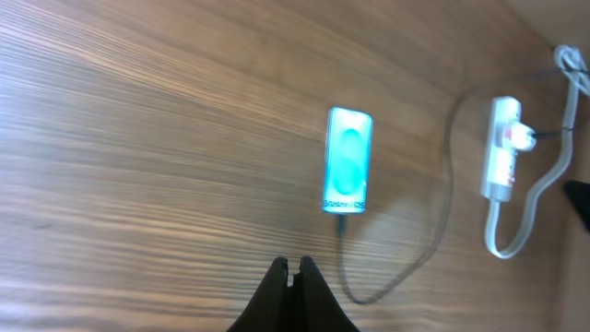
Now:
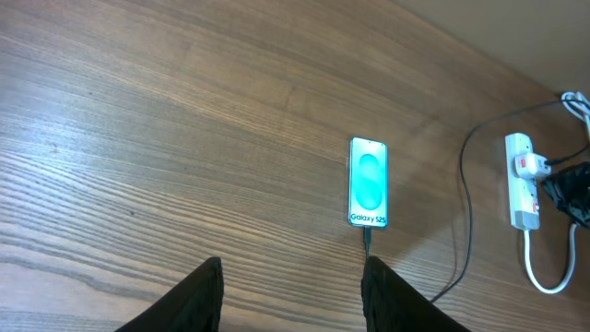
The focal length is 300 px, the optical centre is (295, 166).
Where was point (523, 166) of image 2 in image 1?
[507, 137]
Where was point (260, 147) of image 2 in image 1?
[217, 125]
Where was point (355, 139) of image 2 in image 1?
[335, 110]
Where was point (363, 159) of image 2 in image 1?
[344, 135]
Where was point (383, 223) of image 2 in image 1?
[362, 209]
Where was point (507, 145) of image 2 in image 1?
[494, 109]
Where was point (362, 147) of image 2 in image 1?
[344, 120]
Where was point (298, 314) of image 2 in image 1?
hidden
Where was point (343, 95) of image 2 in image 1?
[325, 51]
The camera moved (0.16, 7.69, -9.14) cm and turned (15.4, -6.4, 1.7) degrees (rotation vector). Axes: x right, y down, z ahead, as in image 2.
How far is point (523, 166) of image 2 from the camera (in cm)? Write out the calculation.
Match in image 1: (507, 137)
Lens distortion: small
Without the rotation = (507, 137) rotated by (-15.4, 6.4, -1.7) degrees = (564, 212)
Parallax in y = 212 - 166 = 46 px
Pixels from centre = 212 - 166 = 46 px
Depth = (focal length * move down - pixels from centre * move ahead) / parallax = (300 * 7.69 - 46 * (-9.14)) / 46 = (2307 - (-420.44)) / 46 = 2727.44 / 46 = 59.3 cm
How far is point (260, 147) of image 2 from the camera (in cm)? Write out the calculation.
Match in image 1: (217, 125)
Lens distortion: small
Without the rotation = (217, 125) rotated by (-15.4, 6.4, -1.7) degrees = (252, 208)
Parallax in y = 208 - 147 = 61 px
Pixels from centre = 208 - 166 = 42 px
Depth = (focal length * move down - pixels from centre * move ahead) / parallax = (300 * 7.69 - 42 * (-9.14)) / 61 = (2307 - (-383.88)) / 61 = 2690.88 / 61 = 44.1 cm
